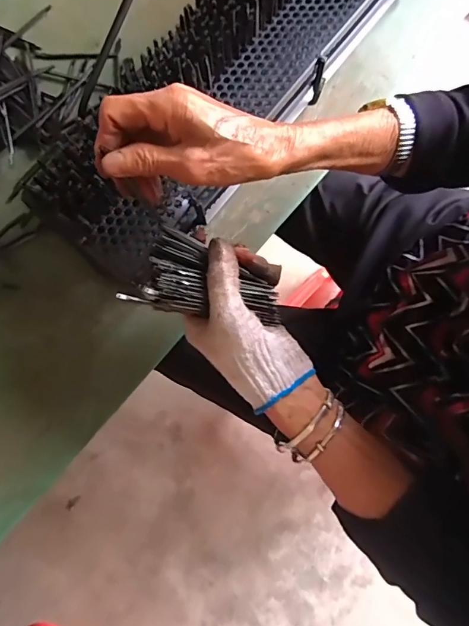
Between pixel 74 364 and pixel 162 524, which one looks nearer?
pixel 74 364

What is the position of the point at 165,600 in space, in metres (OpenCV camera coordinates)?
(-0.160, 0.639, 1.036)

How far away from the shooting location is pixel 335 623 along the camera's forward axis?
1.026 m

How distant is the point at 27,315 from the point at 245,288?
0.256 metres

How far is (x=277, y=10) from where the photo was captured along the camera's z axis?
428mm

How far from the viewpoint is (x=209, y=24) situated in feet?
1.241

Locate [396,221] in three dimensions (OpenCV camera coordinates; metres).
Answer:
(0.201, -0.119, 0.529)

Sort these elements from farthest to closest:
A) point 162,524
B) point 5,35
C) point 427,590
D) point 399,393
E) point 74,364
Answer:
1. point 162,524
2. point 5,35
3. point 74,364
4. point 399,393
5. point 427,590

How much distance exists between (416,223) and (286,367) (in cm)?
29.5

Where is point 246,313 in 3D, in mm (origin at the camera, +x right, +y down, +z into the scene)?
(8, -2, 323)

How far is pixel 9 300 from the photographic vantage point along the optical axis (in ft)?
1.485

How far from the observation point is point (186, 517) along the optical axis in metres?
1.018

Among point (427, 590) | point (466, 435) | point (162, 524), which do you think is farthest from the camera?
point (162, 524)

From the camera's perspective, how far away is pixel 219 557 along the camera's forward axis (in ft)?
3.335

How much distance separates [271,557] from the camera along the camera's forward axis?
1.028 metres

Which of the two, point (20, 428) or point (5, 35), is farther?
point (5, 35)

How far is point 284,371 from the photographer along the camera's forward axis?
1.083 feet

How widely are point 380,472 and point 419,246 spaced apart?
23.1 cm

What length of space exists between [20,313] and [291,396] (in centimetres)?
30.8

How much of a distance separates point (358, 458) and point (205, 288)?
0.573 feet

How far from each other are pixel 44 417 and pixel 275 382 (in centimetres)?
26.3

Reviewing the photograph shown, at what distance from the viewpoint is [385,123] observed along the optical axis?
0.323 metres

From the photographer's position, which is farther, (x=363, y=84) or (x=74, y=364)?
(x=363, y=84)
